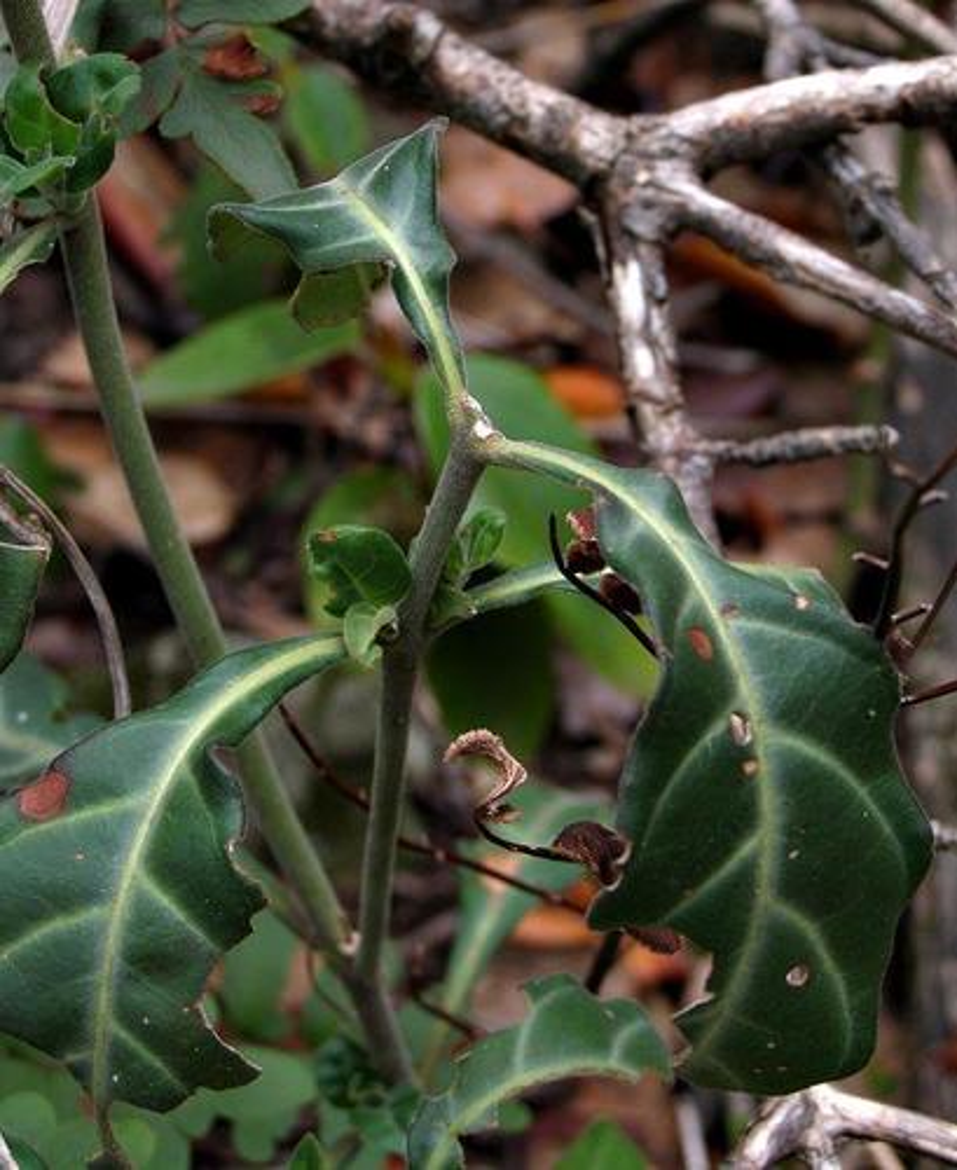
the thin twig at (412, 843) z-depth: 487mm
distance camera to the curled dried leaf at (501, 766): 371mm
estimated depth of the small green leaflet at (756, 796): 345mm
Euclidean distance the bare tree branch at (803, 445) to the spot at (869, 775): 121mm
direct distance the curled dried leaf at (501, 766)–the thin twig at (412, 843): 118mm
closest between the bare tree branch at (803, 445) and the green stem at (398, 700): the green stem
